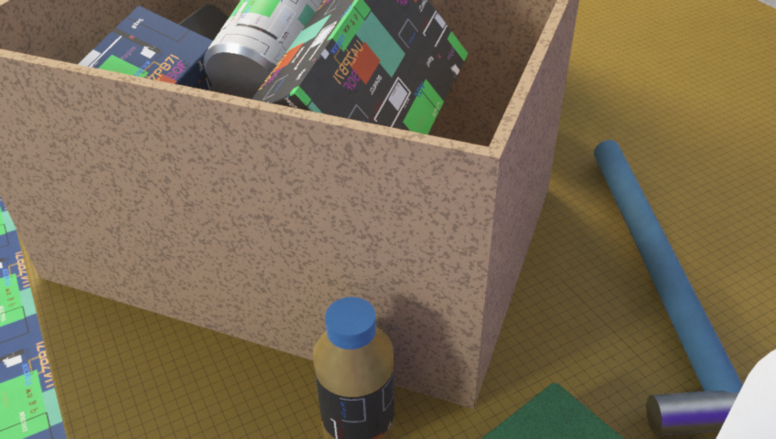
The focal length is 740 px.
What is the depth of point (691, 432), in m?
0.49
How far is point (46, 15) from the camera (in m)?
0.56
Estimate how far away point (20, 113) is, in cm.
49.0
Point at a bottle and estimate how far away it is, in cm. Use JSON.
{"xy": [354, 373], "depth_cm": 43.9}
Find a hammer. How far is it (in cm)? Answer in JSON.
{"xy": [679, 310], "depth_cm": 55.5}
